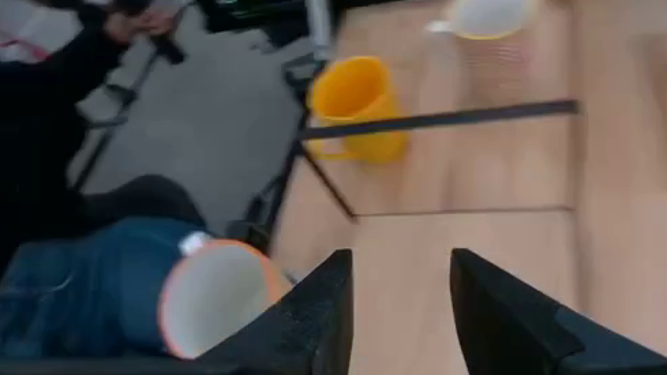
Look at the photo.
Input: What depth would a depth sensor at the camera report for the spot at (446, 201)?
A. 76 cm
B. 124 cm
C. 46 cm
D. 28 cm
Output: C
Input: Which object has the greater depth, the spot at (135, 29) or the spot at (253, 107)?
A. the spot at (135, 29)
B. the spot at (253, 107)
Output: B
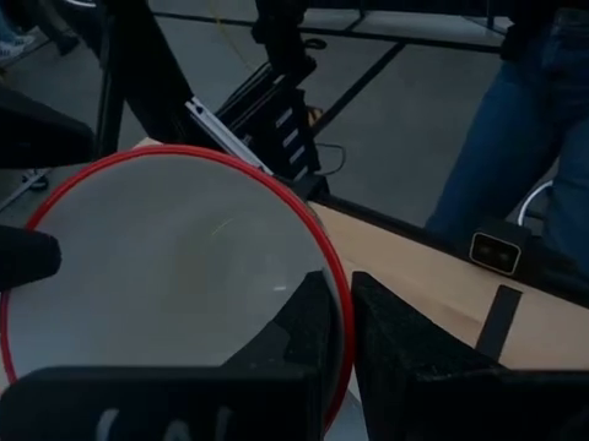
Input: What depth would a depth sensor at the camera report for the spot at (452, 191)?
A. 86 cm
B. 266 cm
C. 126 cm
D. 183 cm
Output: A
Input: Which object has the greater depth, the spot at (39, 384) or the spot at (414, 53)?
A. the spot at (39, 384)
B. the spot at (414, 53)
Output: B
